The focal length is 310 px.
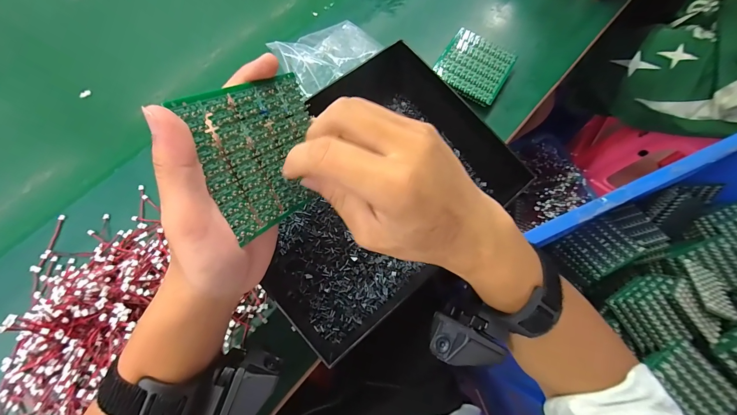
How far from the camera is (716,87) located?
0.645 m

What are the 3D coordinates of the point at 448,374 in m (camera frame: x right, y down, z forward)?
(0.117, 0.244, 0.460)

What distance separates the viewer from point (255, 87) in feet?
0.621

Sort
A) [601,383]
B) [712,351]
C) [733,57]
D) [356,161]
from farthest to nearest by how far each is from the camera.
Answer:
[733,57]
[712,351]
[601,383]
[356,161]

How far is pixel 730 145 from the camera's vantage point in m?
0.438

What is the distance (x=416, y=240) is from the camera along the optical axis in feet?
0.551

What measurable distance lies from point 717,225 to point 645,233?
14.1 cm

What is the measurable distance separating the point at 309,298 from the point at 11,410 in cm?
27.1

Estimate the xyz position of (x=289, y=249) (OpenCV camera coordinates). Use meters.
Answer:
(-0.074, 0.039, 0.291)

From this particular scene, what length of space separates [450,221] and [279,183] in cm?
10.9

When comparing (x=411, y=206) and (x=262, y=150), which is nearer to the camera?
(x=411, y=206)

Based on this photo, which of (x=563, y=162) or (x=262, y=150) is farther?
(x=563, y=162)

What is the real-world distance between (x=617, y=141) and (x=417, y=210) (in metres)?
1.045

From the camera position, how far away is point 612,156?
92.2cm

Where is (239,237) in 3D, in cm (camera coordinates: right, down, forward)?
(-7.3, 1.7, 17.9)

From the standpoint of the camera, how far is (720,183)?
607 millimetres

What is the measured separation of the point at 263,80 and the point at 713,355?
2.205 feet

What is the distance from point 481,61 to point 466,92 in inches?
2.10

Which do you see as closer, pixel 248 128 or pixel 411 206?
pixel 411 206

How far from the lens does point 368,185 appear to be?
0.147 m

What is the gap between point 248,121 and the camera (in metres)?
0.186

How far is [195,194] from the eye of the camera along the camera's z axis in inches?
6.08

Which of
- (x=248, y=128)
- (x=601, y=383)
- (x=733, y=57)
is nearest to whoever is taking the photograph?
(x=248, y=128)
